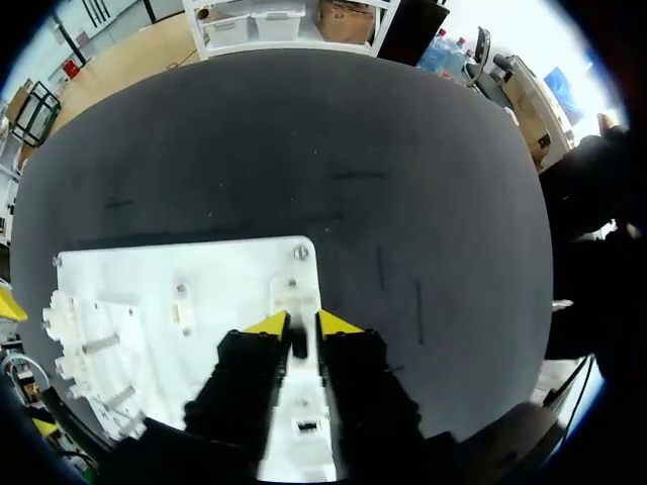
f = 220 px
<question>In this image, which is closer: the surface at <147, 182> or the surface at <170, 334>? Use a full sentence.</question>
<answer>Of the surface at <147, 182> and the surface at <170, 334>, the shallower in depth is the surface at <170, 334>.</answer>
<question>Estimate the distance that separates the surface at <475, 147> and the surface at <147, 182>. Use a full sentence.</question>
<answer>The straight-line distance between the surface at <475, 147> and the surface at <147, 182> is 0.354 metres.</answer>
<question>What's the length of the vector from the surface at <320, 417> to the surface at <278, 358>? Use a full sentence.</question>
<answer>The segment joining the surface at <320, 417> and the surface at <278, 358> has a length of 0.108 metres.</answer>
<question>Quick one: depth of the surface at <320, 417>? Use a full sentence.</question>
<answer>Measured from the camera, the surface at <320, 417> is 0.119 metres away.</answer>
